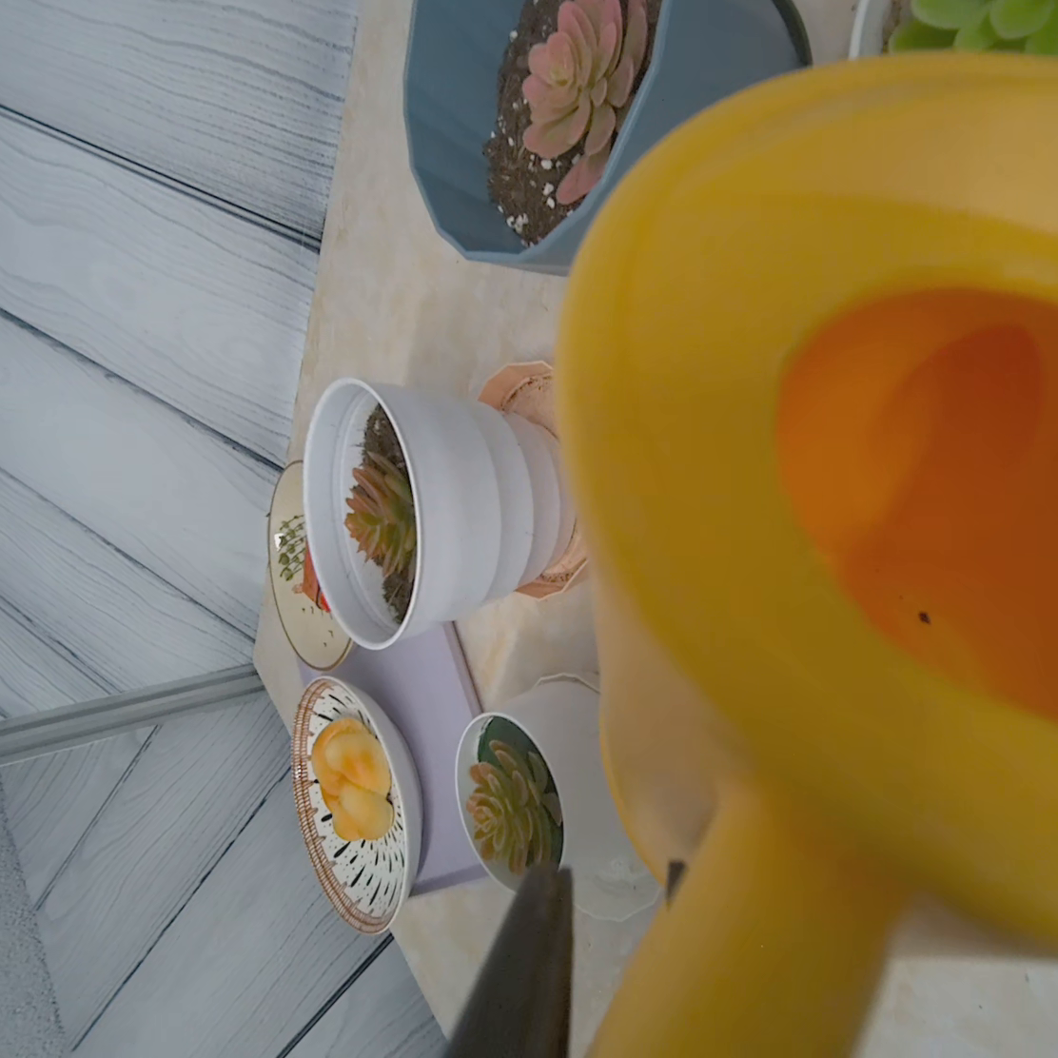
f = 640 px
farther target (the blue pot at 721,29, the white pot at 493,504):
The white pot.
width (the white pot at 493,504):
15.4 cm.
